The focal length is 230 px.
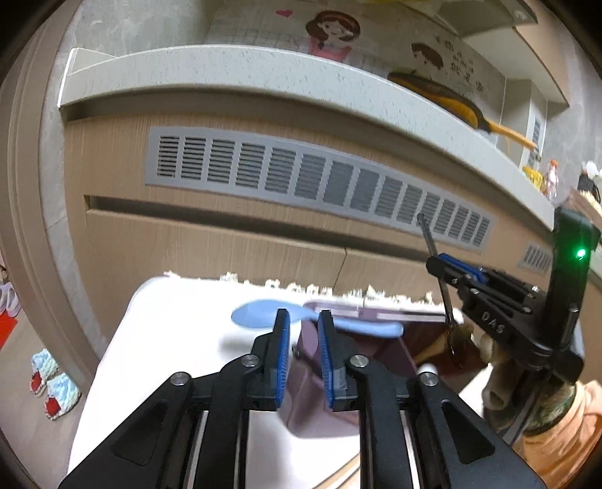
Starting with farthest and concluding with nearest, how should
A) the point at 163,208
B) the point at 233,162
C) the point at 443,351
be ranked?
the point at 163,208, the point at 233,162, the point at 443,351

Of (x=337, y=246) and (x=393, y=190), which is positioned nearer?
(x=393, y=190)

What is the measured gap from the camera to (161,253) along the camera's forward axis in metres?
0.305

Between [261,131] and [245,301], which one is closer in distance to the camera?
[261,131]

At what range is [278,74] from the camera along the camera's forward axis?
19.0cm

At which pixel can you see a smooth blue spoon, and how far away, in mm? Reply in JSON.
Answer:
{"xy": [263, 315], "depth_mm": 171}

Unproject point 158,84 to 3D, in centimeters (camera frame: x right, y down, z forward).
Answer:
(-16.4, -19.5, 17.4)

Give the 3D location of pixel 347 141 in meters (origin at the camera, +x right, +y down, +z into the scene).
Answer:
(0.056, -0.137, 0.255)

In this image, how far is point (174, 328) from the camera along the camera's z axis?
0.240 meters

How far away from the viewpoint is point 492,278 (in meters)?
0.169

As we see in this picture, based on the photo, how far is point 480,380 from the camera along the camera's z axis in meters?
0.252

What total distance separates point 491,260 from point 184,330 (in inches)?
22.13

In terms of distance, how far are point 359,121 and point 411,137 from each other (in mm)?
73

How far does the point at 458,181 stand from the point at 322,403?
34.7 centimetres

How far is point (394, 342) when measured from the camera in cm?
19.6

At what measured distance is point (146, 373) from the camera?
6.96 inches

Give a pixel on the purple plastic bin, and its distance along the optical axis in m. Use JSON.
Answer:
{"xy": [380, 315], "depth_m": 0.204}

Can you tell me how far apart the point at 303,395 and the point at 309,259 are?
0.702 feet

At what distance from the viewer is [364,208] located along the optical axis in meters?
0.299
